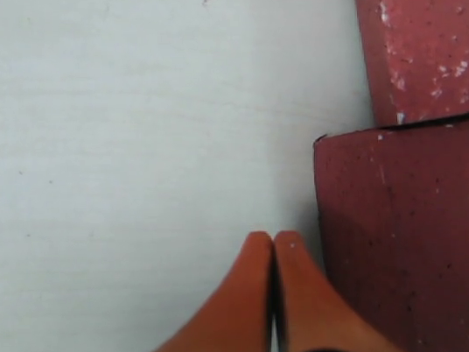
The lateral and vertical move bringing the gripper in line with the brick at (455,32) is 0.054 m right and 0.059 m up.
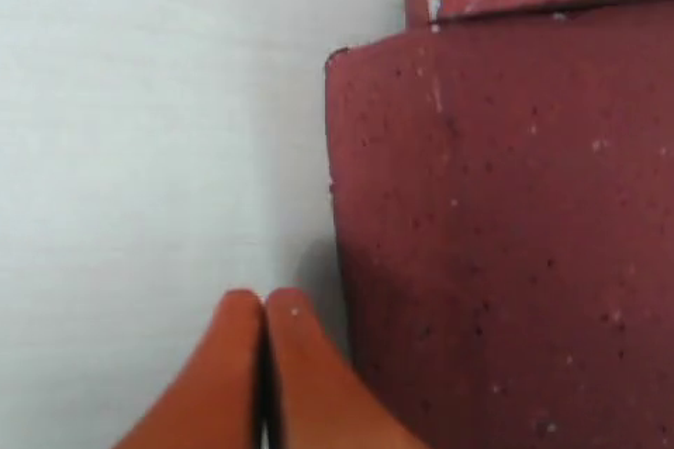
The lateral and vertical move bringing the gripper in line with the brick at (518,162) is 0.044 m right and 0.029 m up.
